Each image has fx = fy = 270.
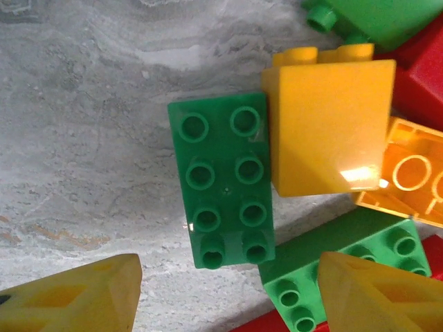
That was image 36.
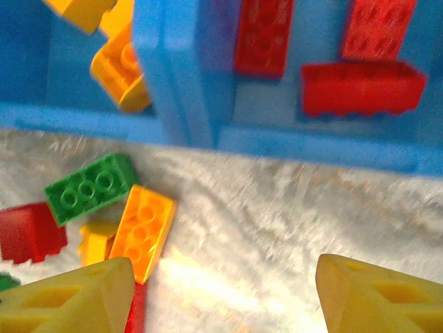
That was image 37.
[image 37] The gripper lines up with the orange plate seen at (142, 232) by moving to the left.
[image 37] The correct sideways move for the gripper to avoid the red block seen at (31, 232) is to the right.
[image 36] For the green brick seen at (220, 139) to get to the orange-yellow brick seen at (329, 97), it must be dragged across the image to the right.
